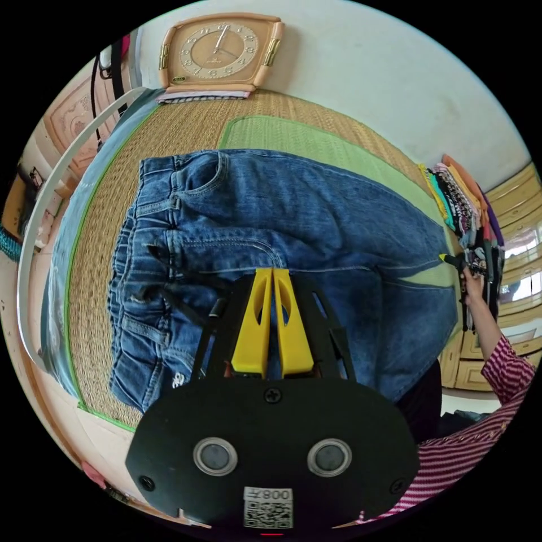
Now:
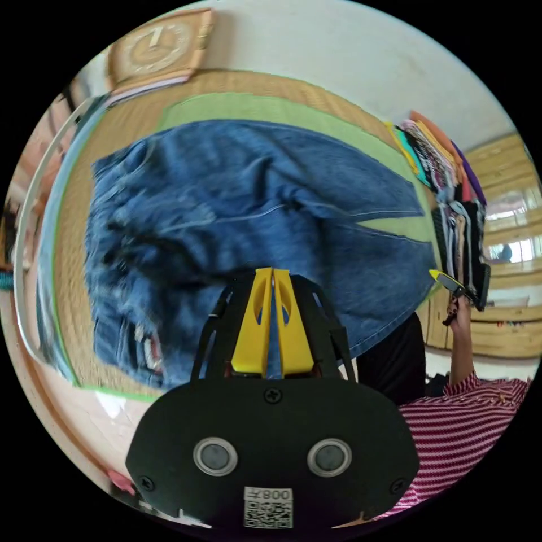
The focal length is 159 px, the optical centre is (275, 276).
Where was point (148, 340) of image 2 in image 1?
hidden
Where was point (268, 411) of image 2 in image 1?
on the gripper
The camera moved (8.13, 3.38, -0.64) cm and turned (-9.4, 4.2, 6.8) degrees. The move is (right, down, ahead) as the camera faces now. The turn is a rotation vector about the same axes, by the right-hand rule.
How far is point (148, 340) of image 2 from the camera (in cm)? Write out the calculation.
Same point in image 1: hidden, so can't triangulate
Estimated depth ≈ 15.8 cm
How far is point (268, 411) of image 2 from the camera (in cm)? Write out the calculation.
Same point in image 1: it moves with the camera, so can't triangulate
Estimated depth ≈ 4.2 cm
